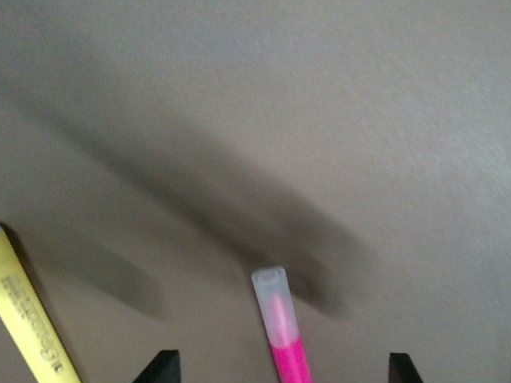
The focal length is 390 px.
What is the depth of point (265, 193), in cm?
16.2
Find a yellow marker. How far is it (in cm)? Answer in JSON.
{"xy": [31, 329], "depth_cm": 17.4}
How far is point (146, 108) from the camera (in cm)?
14.8
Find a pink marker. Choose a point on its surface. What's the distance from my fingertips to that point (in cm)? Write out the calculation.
Where the fingertips would meet: at (284, 379), depth ≈ 16.4 cm
Pink marker: at (291, 374), depth ≈ 18.6 cm
Ahead = object depth − fingertip depth = 18.6 − 16.4 = 2.2 cm
Right of the fingertips ≈ 0.2 cm
Down from the fingertips ≈ 0.6 cm
Straight-line distance = √(ahead² + right² + down²) = √(2.2² + 0.2² + 0.6²) = 2.3 cm
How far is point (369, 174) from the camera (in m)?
0.160
